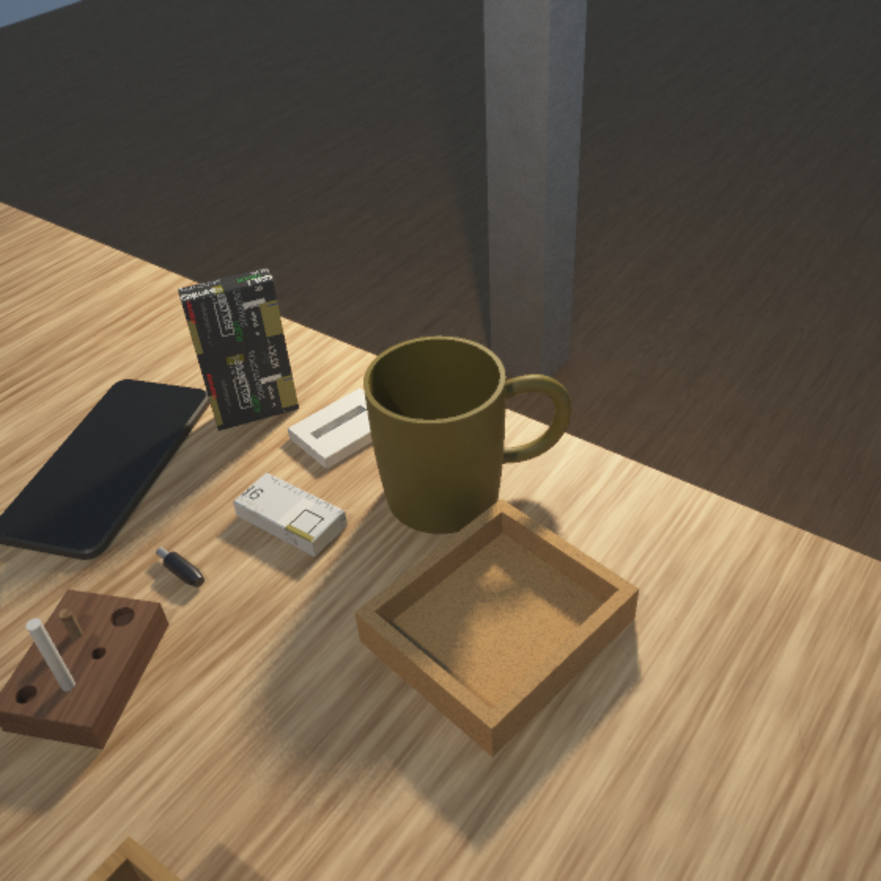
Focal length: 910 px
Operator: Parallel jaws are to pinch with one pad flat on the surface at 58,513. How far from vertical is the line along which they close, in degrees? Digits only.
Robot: 0
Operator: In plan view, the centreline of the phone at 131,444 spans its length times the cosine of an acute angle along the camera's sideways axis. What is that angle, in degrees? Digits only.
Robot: 75
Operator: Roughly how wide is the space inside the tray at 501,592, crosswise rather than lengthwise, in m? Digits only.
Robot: 0.08
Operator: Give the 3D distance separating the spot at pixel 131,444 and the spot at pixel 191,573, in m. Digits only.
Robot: 0.13
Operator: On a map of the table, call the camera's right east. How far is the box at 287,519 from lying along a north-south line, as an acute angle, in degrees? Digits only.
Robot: 53
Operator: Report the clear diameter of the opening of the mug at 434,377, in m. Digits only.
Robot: 0.07
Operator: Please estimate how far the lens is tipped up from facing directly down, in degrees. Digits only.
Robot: 49
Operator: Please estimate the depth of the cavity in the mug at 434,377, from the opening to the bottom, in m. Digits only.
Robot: 0.08
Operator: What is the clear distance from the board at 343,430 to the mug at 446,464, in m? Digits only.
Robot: 0.03
